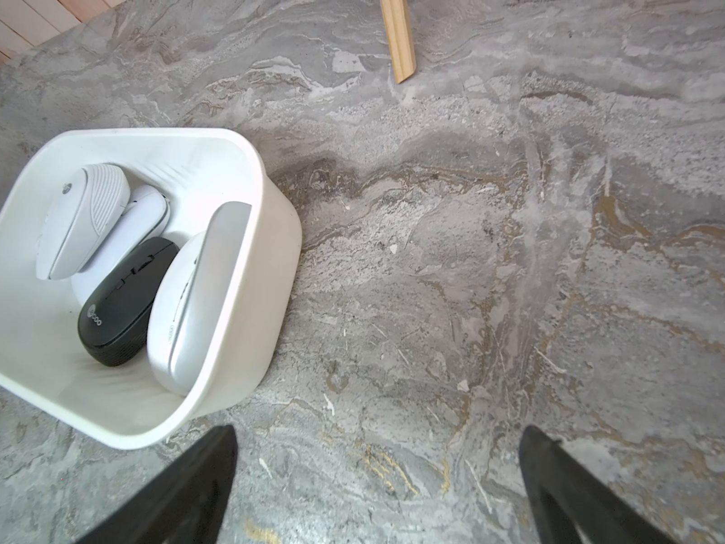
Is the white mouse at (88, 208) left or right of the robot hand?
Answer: left
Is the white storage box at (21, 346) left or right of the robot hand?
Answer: left
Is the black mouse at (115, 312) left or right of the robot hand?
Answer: left
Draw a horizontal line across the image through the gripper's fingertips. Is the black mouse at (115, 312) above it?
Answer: yes
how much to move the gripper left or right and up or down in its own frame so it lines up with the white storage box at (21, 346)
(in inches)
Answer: left by 10.0 in / down by 2.2 in
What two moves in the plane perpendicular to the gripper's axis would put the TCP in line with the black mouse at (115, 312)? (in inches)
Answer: left by 7.6 in / down by 1.5 in
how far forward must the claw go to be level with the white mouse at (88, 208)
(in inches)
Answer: approx. 6.3 in
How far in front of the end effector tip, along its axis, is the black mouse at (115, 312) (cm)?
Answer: approx. 12.1 cm
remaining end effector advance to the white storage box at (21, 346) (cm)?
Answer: approx. 10.4 cm
